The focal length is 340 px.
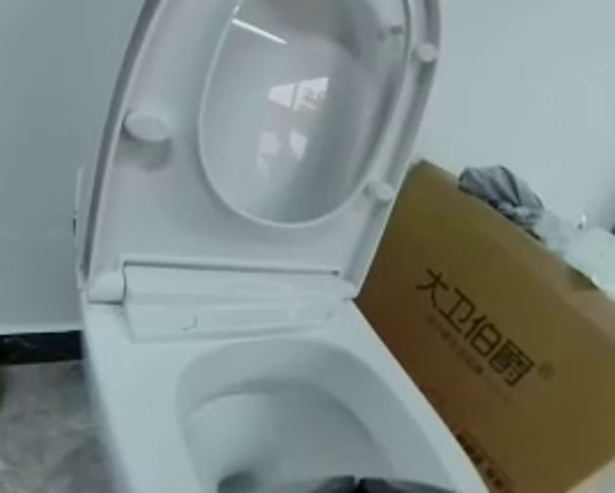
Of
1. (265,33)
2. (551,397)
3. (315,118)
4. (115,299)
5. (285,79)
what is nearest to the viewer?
(115,299)

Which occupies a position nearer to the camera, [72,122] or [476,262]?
[72,122]

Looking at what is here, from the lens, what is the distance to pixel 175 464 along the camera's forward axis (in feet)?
0.769

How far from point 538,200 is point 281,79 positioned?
636 mm

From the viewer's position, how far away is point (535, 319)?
59.6 cm

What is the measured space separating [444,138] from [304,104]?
60.5 centimetres

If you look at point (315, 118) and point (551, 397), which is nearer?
point (315, 118)

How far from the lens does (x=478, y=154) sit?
1.008 m

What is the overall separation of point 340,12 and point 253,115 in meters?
0.173

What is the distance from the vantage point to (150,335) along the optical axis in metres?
0.327

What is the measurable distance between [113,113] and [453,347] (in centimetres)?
76.3

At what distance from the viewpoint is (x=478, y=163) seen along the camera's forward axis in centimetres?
102.9

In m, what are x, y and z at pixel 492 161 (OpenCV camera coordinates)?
(0.601, -0.300, 1.060)

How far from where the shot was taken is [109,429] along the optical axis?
0.790 ft

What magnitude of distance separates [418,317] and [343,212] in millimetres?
474

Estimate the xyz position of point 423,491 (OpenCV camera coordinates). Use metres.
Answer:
(0.032, 0.070, 0.080)

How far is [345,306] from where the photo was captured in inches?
20.72

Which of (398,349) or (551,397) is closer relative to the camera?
(551,397)

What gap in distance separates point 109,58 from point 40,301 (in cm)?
46.4

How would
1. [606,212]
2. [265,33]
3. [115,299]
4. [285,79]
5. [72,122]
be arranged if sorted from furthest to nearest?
1. [606,212]
2. [72,122]
3. [285,79]
4. [265,33]
5. [115,299]

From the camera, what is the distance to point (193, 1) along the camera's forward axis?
27.3 centimetres

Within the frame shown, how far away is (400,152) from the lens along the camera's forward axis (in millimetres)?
479

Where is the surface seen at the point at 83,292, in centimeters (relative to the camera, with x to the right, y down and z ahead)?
(-23.5, 4.1, 33.6)
